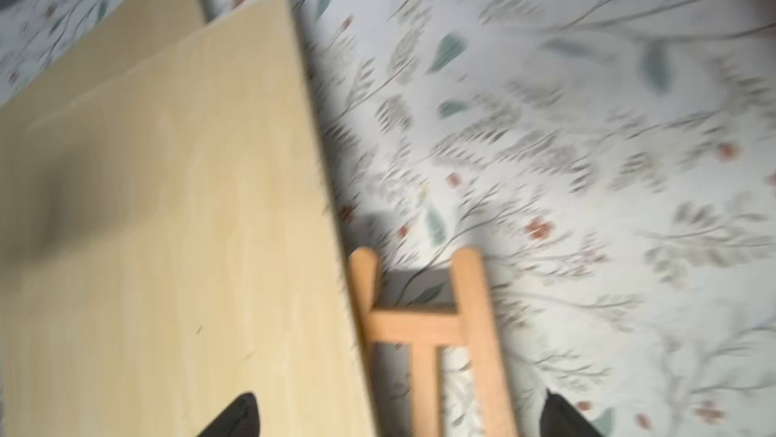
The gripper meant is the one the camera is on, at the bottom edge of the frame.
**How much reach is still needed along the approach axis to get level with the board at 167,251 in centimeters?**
17.0 cm

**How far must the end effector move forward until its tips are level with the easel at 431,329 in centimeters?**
10.3 cm

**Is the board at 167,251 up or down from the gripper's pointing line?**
down

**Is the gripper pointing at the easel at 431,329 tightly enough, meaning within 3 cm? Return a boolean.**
false

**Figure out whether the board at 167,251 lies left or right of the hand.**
left

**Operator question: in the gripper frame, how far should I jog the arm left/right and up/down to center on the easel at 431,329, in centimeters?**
1.6 cm right and 6.8 cm down

